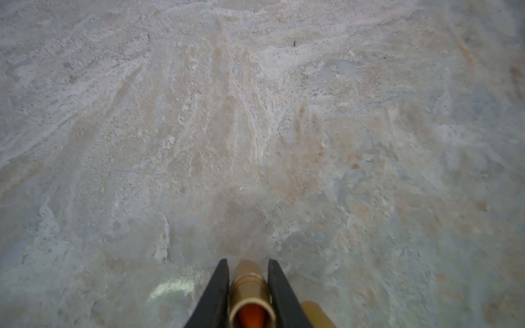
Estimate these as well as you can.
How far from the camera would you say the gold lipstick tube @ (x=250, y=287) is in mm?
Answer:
74mm
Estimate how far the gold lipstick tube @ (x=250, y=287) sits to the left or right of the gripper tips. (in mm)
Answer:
1mm left
